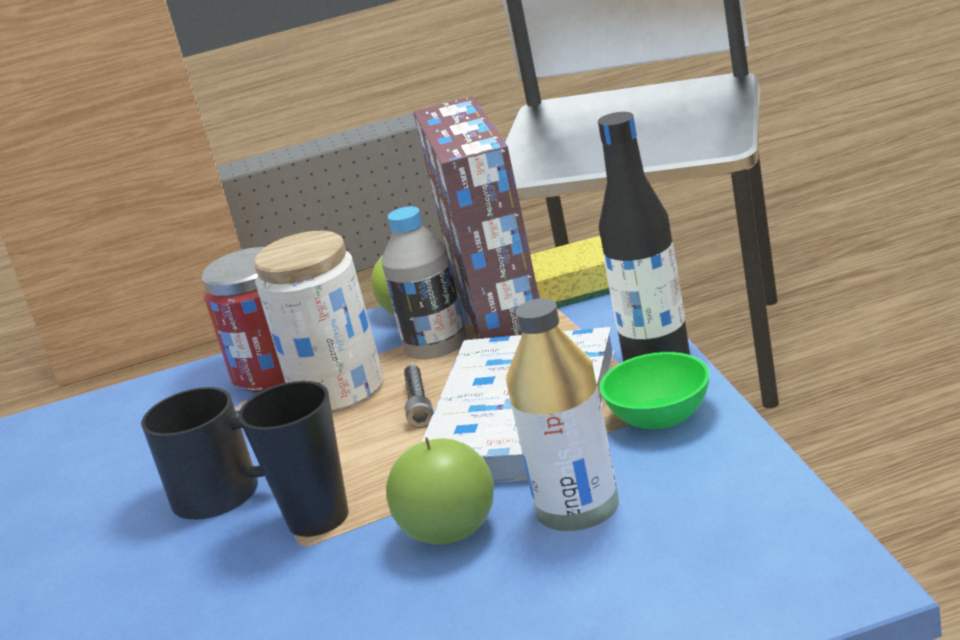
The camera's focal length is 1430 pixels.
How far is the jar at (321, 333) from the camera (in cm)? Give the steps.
Actual size ≈ 16.5 cm
Opposite edges: (293, 235), (343, 409)
Apparent size = √((343 − 293)² + (409 − 235)²) = 181 px
Depth = focal length × actual size / apparent size = 1430 × 16.5 / 181 = 130.4 cm
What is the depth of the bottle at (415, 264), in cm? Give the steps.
Actual size ≈ 14.7 cm
Opposite edges: (401, 208), (439, 356)
Apparent size = √((439 − 401)² + (356 − 208)²) = 153 px
Depth = focal length × actual size / apparent size = 1430 × 14.7 / 153 = 137.4 cm
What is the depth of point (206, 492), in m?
1.180
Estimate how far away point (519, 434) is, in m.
1.055
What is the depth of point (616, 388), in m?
1.200
